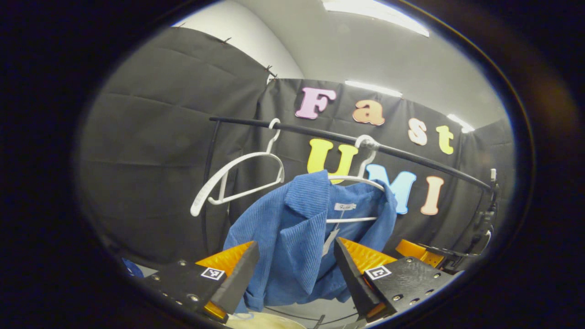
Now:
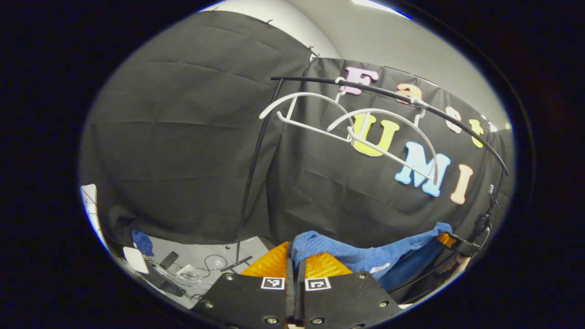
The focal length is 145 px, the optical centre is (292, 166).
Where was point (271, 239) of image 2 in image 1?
hidden
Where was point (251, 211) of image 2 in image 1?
[219, 245]
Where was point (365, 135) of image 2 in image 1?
[322, 163]
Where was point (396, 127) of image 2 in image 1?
[355, 150]
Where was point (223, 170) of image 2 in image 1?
[183, 208]
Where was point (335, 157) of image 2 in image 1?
hidden
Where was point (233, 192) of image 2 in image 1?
[197, 228]
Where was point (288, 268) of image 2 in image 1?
on the gripper
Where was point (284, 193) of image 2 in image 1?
hidden
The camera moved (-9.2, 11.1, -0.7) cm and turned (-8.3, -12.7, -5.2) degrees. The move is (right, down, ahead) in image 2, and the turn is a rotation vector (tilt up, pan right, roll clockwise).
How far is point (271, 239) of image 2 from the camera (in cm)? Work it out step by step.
Same point in image 1: hidden, so can't triangulate
Depth ≈ 122.5 cm
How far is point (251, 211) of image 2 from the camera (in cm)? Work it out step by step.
Same point in image 1: (219, 245)
Lens distortion: too large to triangulate
Depth ≈ 116.2 cm
